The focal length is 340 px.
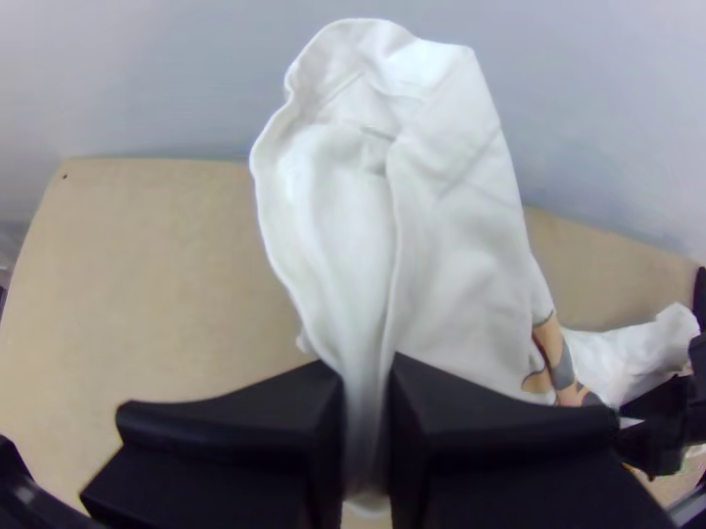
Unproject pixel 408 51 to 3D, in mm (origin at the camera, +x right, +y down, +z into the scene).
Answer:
(27, -107, 144)

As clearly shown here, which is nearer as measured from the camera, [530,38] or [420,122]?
[420,122]

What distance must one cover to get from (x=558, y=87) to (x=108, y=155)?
0.478 m

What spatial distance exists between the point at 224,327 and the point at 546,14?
36.3 cm

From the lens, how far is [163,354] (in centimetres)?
22.9

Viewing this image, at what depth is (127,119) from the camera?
0.262 meters

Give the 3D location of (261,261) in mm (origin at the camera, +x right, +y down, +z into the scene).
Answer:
(-77, -3, 278)

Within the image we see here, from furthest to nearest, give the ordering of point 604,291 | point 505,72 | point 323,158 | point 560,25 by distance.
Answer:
point 604,291 > point 505,72 > point 560,25 > point 323,158

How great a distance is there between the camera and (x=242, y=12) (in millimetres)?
192

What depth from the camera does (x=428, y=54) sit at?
0.477ft

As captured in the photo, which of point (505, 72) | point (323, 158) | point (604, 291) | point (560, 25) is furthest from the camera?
point (604, 291)

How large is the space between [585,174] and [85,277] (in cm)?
56.8

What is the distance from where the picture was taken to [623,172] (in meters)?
0.334

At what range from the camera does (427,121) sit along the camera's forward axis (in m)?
0.141

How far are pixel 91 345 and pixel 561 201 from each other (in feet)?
1.832

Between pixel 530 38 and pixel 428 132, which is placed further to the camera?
pixel 530 38

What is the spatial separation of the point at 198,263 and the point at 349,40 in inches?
8.31

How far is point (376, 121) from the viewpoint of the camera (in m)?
0.137

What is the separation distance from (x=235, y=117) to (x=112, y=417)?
0.936ft

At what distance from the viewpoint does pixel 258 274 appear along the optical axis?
0.273m

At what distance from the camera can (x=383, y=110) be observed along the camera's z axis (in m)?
0.139

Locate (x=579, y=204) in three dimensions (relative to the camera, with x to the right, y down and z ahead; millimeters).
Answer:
(320, -88, 399)

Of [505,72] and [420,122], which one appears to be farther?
[505,72]
